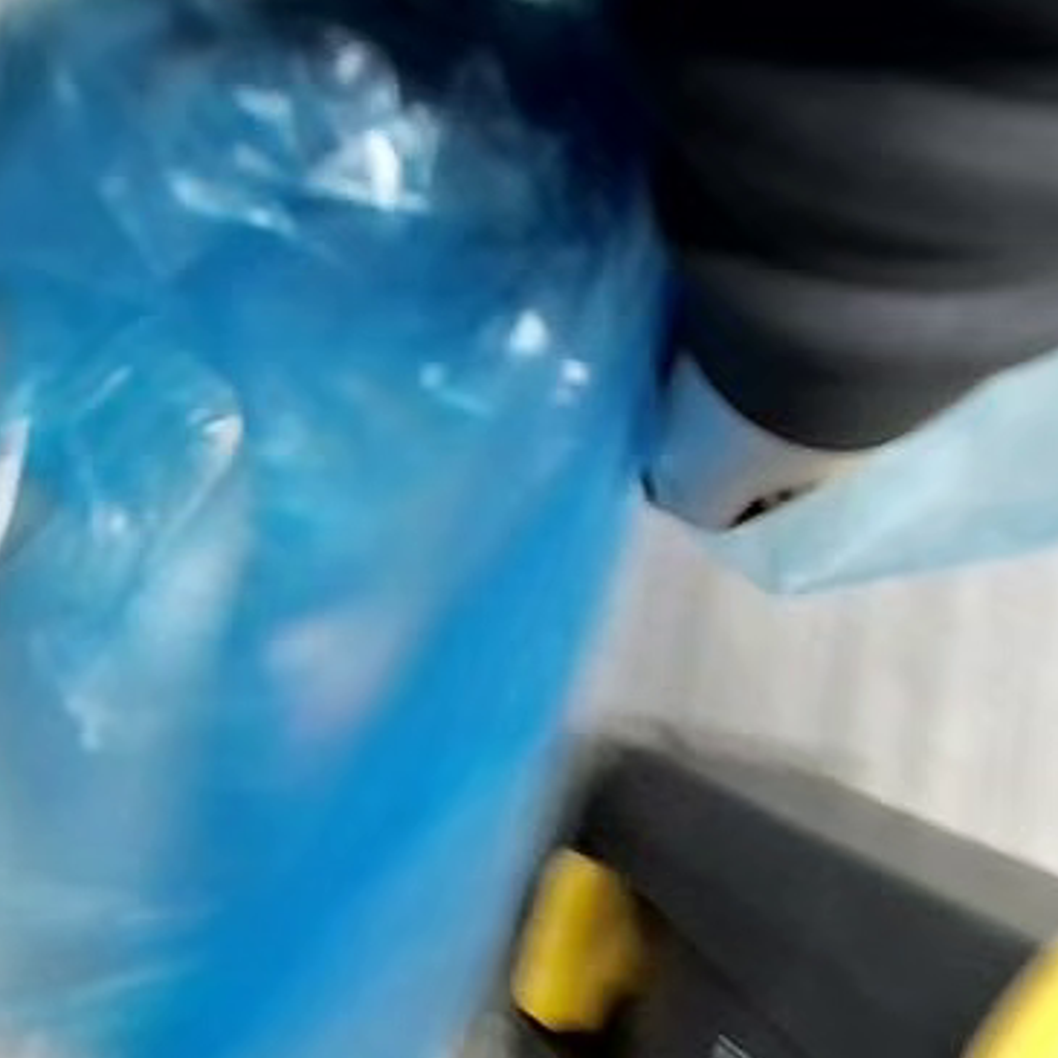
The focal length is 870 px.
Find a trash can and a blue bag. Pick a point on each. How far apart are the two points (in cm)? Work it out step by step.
Trash can: at (888, 986), depth ≈ 42.3 cm
Blue bag: at (282, 555), depth ≈ 7.4 cm
Gap across the image ≈ 32.0 cm
Depth gap = 42.3 − 7.4 = 34.9 cm
Distance = √(gap across the image² + depth gap²) = √(32.0² + 34.9²) = 47.3 cm
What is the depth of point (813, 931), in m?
0.473
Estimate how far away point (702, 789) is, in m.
0.615
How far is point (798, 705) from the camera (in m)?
0.804
